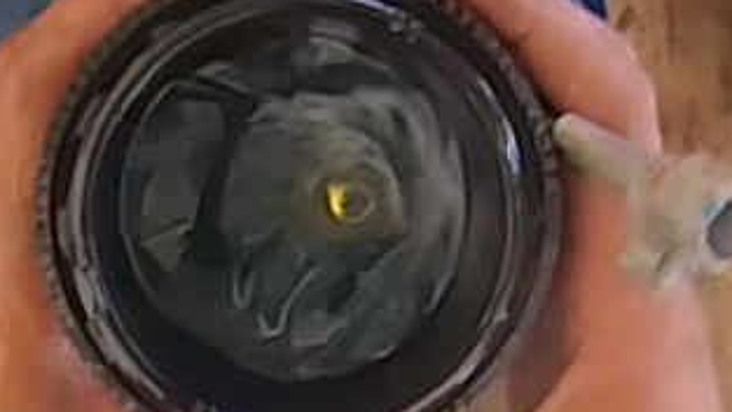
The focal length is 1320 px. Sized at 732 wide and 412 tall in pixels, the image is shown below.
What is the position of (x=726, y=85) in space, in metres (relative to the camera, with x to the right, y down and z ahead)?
(0.137, -0.046, 0.511)

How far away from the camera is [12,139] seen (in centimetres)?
26.9

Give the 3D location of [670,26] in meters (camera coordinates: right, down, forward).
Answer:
(0.114, -0.067, 0.505)

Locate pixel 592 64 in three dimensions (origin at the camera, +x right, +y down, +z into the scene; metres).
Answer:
(0.045, -0.028, 0.266)

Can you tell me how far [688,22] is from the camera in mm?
506

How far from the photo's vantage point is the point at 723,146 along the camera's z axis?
20.08 inches

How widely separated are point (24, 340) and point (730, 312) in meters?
0.322

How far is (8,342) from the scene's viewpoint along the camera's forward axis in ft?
0.908

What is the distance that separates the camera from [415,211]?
0.285 m

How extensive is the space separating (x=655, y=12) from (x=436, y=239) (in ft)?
0.830

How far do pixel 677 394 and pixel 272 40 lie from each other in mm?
117

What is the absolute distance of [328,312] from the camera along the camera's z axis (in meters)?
0.283

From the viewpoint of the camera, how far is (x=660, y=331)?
275 millimetres

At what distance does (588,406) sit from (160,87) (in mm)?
115

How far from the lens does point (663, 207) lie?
238 mm

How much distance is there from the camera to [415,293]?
283mm
